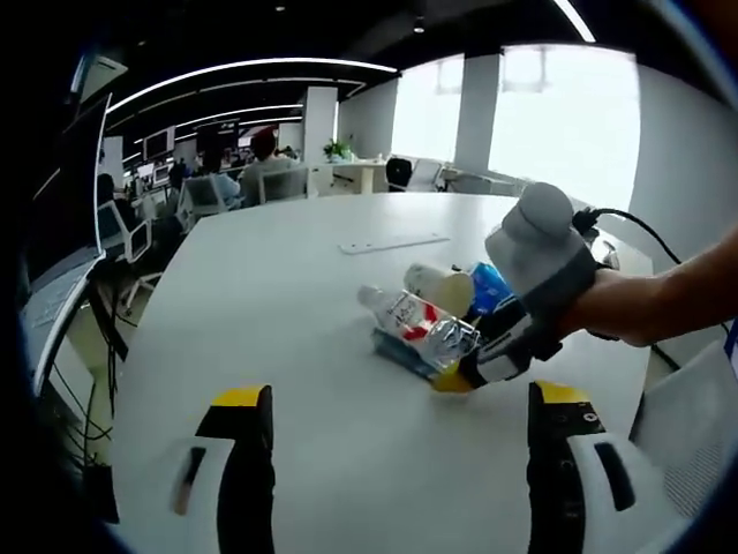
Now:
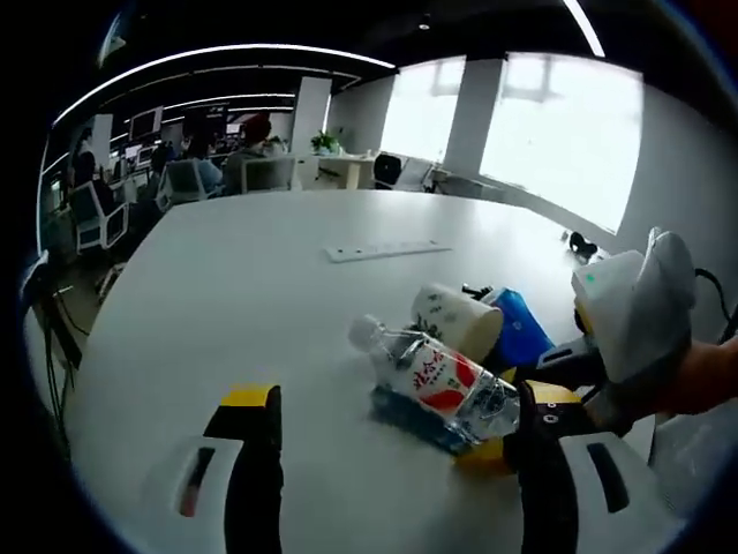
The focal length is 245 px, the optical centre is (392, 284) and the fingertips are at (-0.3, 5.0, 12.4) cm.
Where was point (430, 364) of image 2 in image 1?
[406, 309]
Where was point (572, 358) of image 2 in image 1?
[515, 301]
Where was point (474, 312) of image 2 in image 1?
[444, 274]
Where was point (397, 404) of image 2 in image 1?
[388, 342]
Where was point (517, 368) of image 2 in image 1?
[481, 317]
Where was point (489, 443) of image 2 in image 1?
[451, 365]
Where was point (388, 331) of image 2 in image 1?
[384, 293]
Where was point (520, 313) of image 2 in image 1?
[494, 282]
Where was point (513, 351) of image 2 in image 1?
[484, 308]
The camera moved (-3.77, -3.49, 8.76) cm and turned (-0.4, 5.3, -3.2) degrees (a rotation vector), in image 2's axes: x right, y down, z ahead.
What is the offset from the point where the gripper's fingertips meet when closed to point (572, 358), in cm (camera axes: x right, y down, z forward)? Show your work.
Same point in image 1: (515, 301)
Lens distortion: too large to triangulate
Depth by eye ≈ 14.5 cm
Right of the camera ≈ 13.9 cm
Down from the camera ≈ 5.7 cm
Offset = (right, down, depth) - fingertips = (13.9, 5.7, 14.5) - (-0.3, 5.0, 12.4) = (14.2, 0.7, 2.1) cm
Would closing now pinch that exact spot? no
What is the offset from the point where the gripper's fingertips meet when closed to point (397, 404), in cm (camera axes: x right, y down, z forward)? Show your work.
Same point in image 1: (388, 342)
Lens distortion: too large to triangulate
Depth by eye ≈ 17.9 cm
Right of the camera ≈ 0.4 cm
Down from the camera ≈ 9.6 cm
Offset = (right, down, depth) - fingertips = (0.4, 9.6, 17.9) - (-0.3, 5.0, 12.4) = (0.7, 4.6, 5.5) cm
Would closing now pinch that exact spot? no
